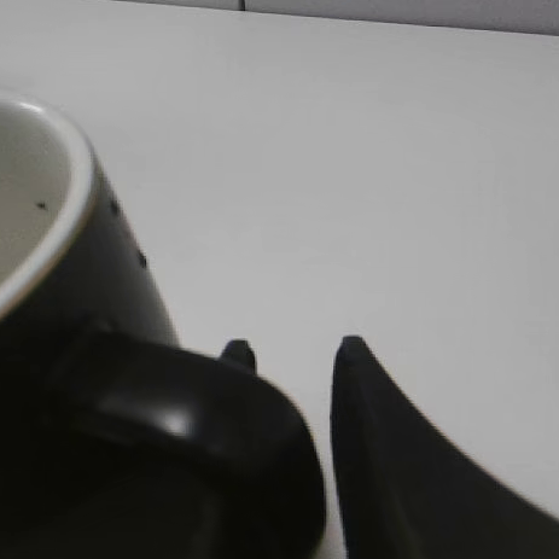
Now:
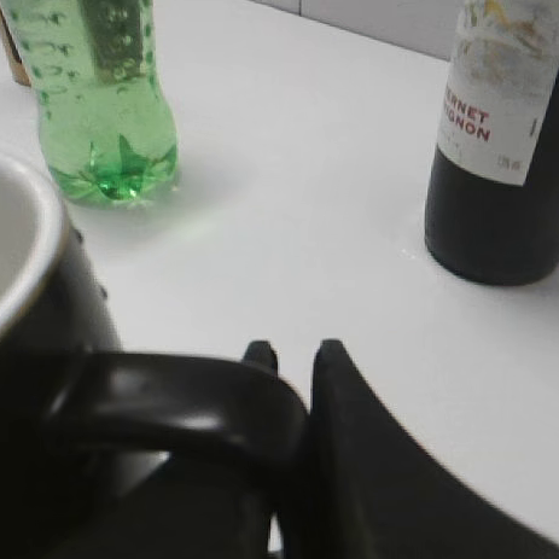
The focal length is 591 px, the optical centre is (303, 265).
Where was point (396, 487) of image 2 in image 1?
on the gripper
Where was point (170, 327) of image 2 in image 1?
out of view
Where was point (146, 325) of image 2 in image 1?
out of view
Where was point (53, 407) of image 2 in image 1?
on the gripper
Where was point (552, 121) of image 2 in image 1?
out of view
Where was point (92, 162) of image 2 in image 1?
out of view
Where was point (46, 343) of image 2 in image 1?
on the gripper
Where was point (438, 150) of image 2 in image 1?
out of view
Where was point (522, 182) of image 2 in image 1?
out of view
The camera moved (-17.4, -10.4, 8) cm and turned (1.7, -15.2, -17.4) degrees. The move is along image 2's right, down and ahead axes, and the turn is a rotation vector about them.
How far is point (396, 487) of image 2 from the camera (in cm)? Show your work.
In image 1: it moves with the camera, so can't triangulate
Depth by eye ≈ 7.1 cm
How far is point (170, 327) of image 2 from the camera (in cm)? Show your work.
In image 1: out of view, so can't triangulate
Depth by eye ≈ 21.2 cm
